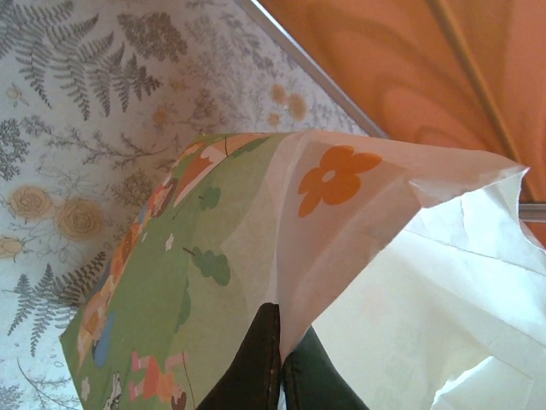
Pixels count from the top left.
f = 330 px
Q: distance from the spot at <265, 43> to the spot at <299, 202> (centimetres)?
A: About 41 centimetres, straight-line.
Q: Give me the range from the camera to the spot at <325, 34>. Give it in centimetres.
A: Somewhere near 49 centimetres.
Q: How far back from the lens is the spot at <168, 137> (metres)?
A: Roughly 0.36 metres.
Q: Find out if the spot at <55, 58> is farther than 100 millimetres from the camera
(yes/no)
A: Yes.
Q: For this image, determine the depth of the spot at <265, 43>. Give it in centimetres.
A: Depth: 46 centimetres.
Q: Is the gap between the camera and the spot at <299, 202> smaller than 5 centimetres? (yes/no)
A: No.
